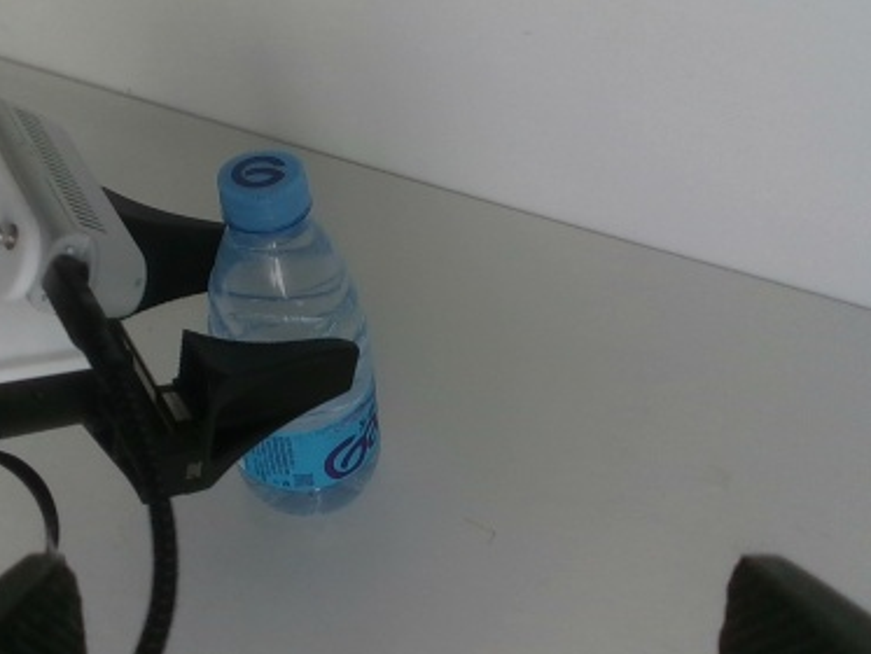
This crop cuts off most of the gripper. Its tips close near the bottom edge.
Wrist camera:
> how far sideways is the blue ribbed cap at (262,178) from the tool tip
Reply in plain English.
From here, 4 cm left.
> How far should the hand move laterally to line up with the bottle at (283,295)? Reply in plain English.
Maybe 3 cm left.
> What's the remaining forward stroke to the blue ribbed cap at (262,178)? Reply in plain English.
Close to 26 cm.
